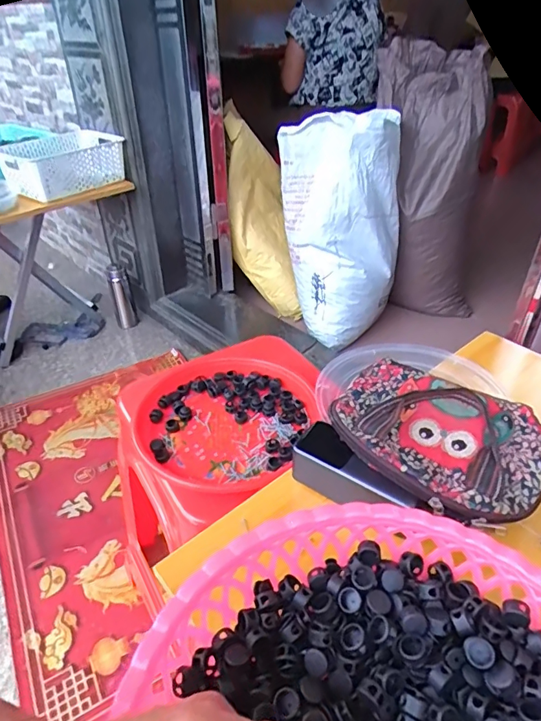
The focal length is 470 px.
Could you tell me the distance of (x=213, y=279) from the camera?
166.3cm

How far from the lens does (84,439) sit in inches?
48.35

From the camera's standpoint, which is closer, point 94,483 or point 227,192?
point 94,483

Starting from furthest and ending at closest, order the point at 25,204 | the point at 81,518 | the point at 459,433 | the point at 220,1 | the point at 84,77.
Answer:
the point at 220,1
the point at 84,77
the point at 25,204
the point at 81,518
the point at 459,433

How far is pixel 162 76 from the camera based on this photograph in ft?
4.788

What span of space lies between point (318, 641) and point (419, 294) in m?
1.465

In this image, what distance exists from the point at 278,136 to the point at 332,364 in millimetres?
1080

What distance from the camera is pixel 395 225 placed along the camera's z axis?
1424mm

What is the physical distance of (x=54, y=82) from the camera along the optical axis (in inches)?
67.49

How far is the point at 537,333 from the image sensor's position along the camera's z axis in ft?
2.767

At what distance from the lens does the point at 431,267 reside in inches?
62.20

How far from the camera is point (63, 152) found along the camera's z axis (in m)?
1.285

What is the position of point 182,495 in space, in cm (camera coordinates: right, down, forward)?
(-9.7, 14.8, 51.8)

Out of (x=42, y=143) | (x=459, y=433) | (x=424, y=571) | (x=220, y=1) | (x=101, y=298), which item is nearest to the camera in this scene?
(x=424, y=571)

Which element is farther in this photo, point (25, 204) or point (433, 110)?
point (433, 110)

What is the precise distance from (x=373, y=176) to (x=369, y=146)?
84 mm

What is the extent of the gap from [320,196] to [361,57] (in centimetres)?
73.9

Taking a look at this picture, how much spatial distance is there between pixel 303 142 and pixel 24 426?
3.766ft

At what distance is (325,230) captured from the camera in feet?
4.644

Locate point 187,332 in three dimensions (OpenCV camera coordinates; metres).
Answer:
(-0.292, -0.099, 1.657)

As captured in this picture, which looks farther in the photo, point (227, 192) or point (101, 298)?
point (101, 298)

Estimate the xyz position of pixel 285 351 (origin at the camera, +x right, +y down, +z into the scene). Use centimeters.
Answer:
(2.4, -1.5, 78.9)

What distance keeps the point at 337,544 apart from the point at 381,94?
56.69 inches
